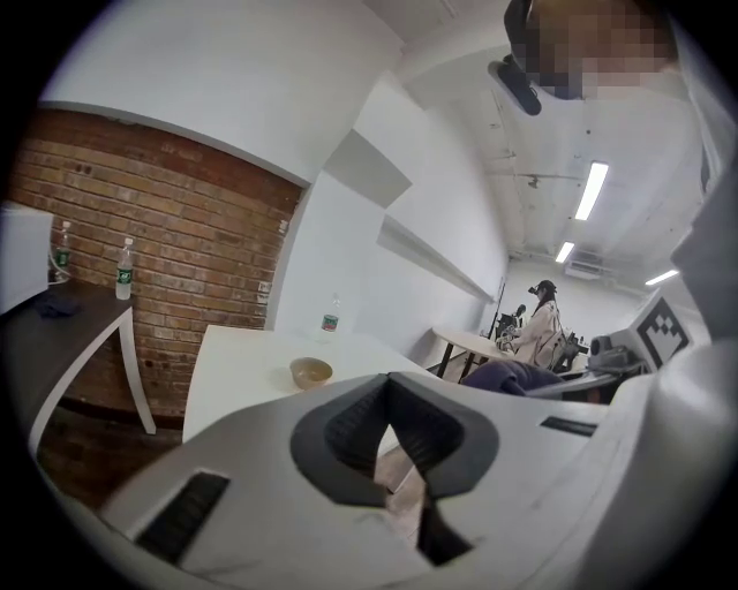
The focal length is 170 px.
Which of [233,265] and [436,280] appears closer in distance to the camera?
[233,265]

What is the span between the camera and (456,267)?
187.0 centimetres

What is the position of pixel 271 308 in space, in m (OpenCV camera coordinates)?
(-0.475, 0.077, 0.694)

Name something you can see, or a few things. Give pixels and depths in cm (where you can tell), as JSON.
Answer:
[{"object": "bowl", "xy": [310, 372], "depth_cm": 44.2}, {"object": "water bottle", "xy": [331, 320]}, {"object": "cloth", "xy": [514, 375]}, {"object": "table", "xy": [243, 369], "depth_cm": 36.7}]

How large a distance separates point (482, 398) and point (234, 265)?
897mm

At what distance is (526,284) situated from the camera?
12.686 ft

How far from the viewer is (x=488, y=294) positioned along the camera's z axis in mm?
3327

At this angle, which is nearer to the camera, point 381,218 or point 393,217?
point 381,218

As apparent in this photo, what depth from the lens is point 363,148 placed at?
587mm

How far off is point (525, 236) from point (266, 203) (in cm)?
484.6

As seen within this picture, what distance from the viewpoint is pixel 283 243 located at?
75.6 cm

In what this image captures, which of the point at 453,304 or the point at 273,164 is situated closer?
the point at 273,164

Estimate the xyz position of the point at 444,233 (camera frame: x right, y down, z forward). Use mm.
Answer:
(614, -538, 1500)

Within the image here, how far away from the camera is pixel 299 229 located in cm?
63.3

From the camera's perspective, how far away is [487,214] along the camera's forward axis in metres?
2.31

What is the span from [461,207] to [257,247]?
74.22 inches

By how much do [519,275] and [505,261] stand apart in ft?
1.96

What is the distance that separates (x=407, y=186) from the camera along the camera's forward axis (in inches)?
31.88
